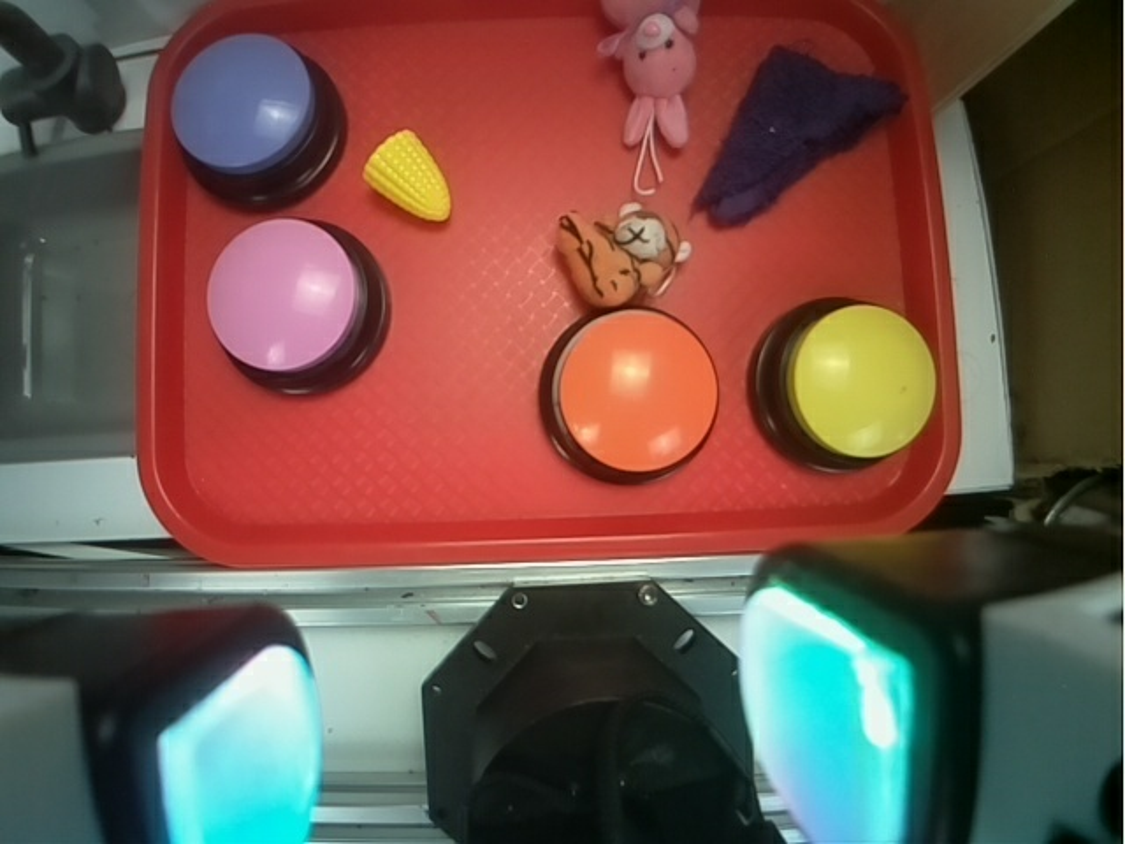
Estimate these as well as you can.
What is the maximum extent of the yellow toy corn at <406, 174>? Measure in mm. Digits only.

46

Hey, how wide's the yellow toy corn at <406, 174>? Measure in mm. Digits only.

29

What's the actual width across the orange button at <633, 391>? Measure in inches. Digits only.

2.8

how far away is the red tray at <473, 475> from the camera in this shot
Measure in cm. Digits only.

28.6

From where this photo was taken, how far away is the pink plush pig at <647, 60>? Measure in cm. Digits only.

27.3

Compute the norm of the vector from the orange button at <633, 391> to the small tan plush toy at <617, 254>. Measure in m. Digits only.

0.064

